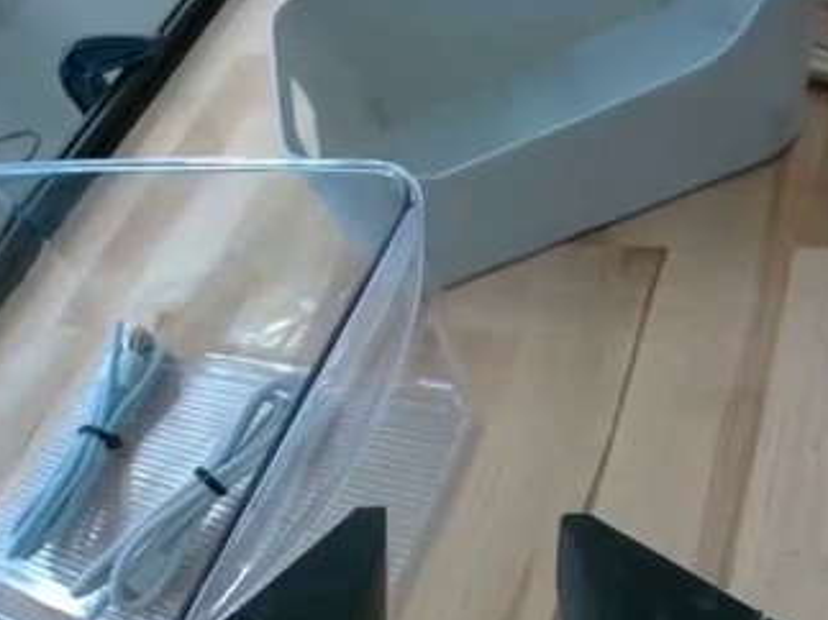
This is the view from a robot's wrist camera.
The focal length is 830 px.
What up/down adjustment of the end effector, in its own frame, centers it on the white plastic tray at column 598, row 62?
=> Around 7.3 cm up, I think.
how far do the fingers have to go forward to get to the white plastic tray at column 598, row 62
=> Around 32.5 cm to go.
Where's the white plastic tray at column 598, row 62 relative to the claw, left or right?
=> Pretty sure it's right.
